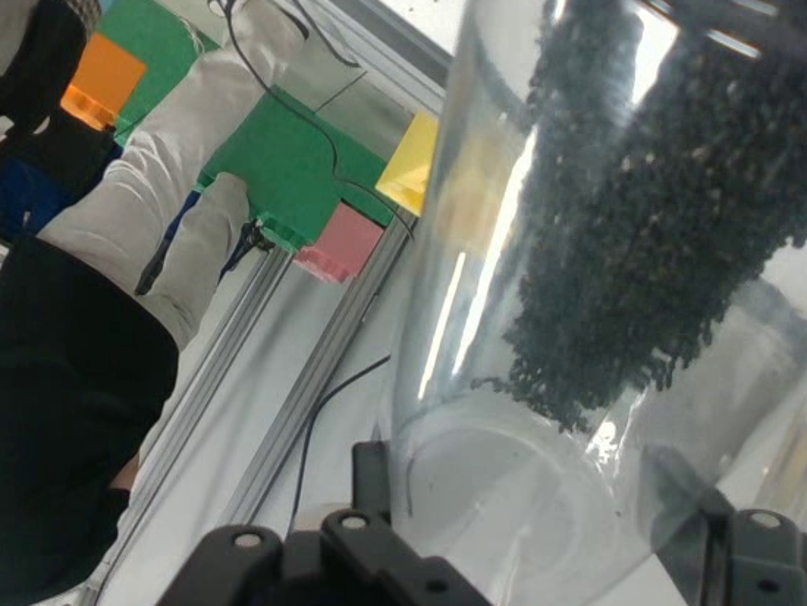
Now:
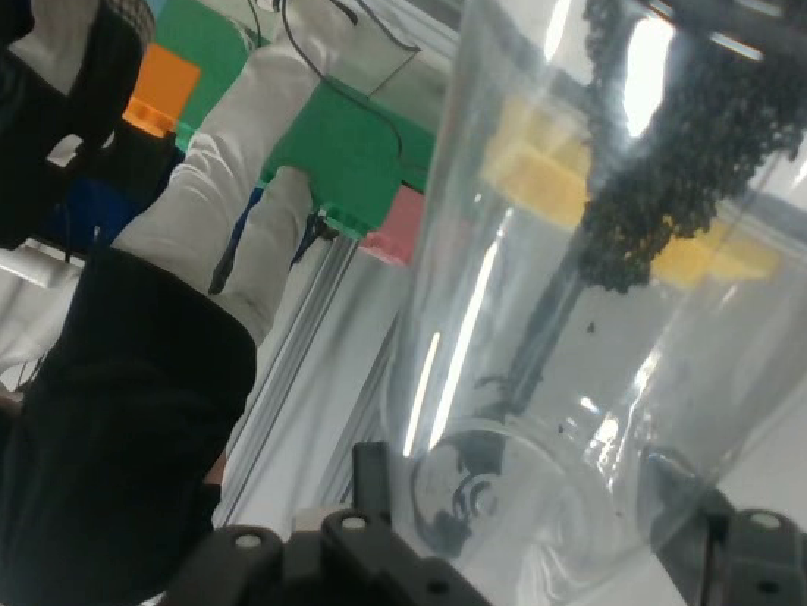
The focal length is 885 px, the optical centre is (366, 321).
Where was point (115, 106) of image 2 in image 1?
[51, 92]
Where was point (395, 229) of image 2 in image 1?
[330, 245]
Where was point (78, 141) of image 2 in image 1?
[9, 124]
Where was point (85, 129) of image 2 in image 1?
[17, 113]
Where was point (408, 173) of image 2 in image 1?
[347, 191]
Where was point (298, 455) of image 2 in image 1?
[214, 465]
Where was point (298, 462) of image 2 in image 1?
[213, 472]
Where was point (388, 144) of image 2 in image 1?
[330, 160]
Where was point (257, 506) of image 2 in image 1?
[167, 514]
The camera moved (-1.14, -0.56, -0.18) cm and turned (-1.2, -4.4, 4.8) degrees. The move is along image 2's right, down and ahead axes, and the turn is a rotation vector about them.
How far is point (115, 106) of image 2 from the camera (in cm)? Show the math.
In image 1: (51, 92)
Lens distortion: small
Without the rotation = (51, 92) rotated by (1.2, 4.4, -4.8) degrees = (106, 102)
Disparity in x = 106 - 115 = -9 px, too small to triangulate
Depth: about 141.6 cm
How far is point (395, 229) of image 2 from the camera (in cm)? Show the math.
In image 1: (330, 245)
Lens distortion: small
Without the rotation = (330, 245) rotated by (1.2, 4.4, -4.8) degrees = (391, 227)
Disparity in x = 391 - 395 = -4 px, too small to triangulate
Depth: about 247.6 cm
